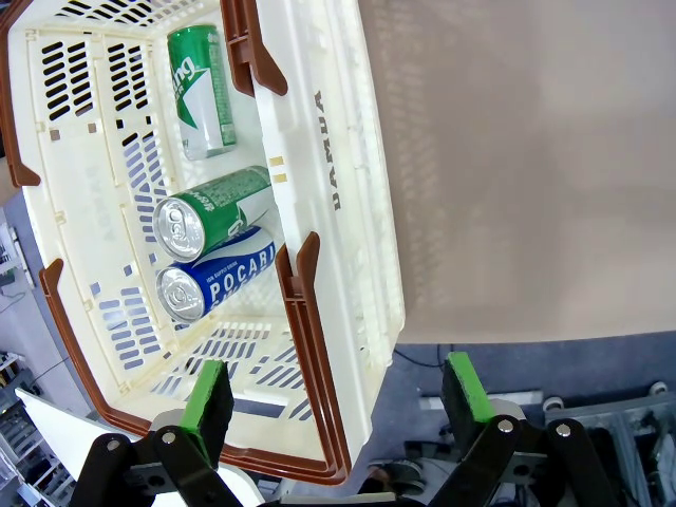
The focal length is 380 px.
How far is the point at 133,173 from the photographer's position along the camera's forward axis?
351 millimetres

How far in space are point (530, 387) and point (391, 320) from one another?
129.2 centimetres

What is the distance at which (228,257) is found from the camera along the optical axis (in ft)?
1.087

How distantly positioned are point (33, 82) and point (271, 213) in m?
0.273

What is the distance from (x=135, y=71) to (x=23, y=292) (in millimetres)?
3168

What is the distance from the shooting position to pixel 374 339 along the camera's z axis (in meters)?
0.289

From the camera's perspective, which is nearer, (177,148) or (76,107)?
(76,107)

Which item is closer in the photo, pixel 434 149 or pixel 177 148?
pixel 434 149

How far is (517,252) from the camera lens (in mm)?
329

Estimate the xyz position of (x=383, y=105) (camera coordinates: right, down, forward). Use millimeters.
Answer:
(42, -138, 320)

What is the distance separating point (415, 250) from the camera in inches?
14.17

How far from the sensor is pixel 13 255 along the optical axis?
2.174m

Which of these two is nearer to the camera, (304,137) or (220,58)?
(304,137)

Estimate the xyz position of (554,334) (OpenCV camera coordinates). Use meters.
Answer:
(0.222, 0.075, 0.344)

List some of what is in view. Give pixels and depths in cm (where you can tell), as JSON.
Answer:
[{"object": "blue can", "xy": [227, 277], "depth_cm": 32.4}, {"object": "Shopping basket", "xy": [339, 212]}]

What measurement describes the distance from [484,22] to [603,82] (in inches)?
4.59

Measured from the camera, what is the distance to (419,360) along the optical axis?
4.904ft

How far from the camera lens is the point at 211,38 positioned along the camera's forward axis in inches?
12.19
